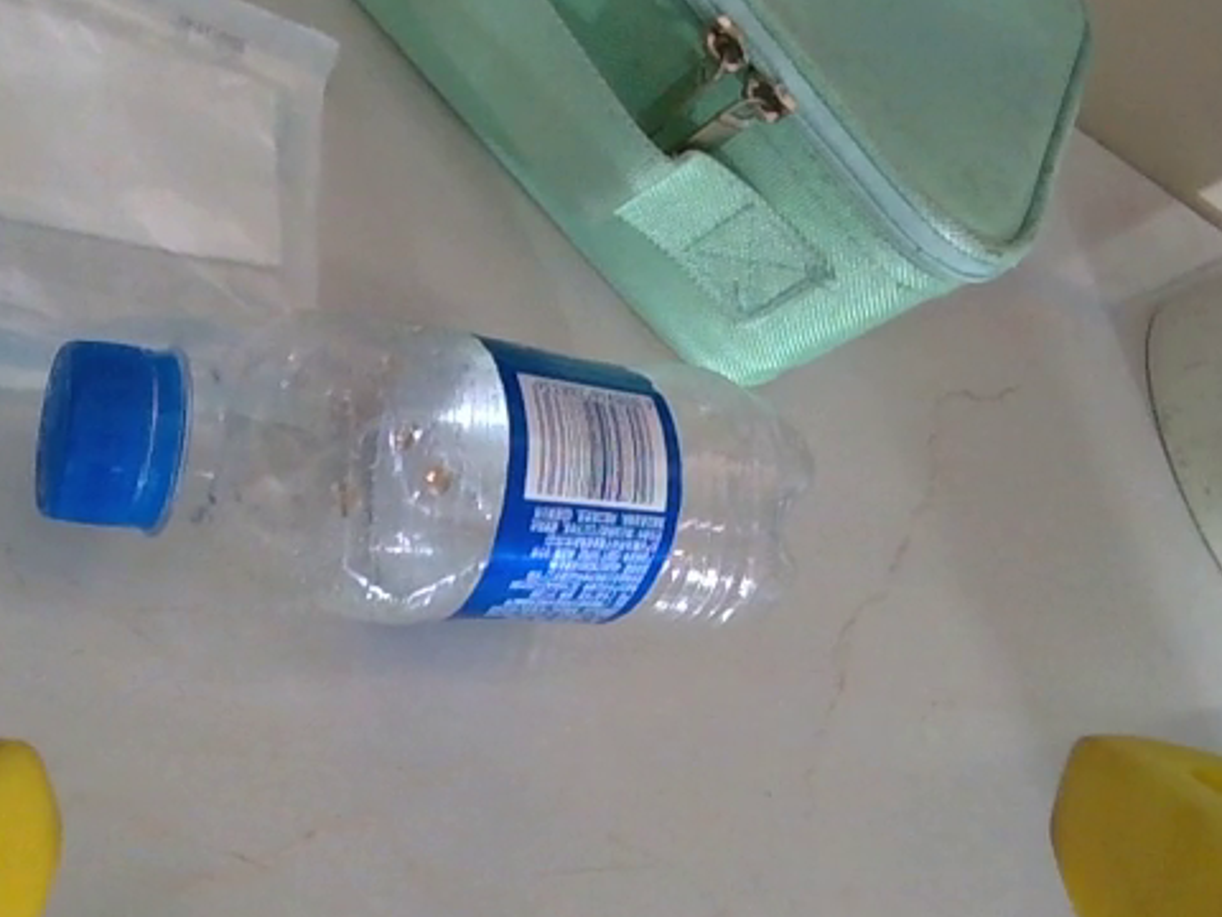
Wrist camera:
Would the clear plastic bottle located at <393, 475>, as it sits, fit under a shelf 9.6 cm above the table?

Yes.

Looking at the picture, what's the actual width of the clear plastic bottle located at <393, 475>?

Somewhere near 5.3 cm.

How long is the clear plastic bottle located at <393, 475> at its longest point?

around 14.6 cm

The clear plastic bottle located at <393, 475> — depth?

Somewhere near 16.7 cm.

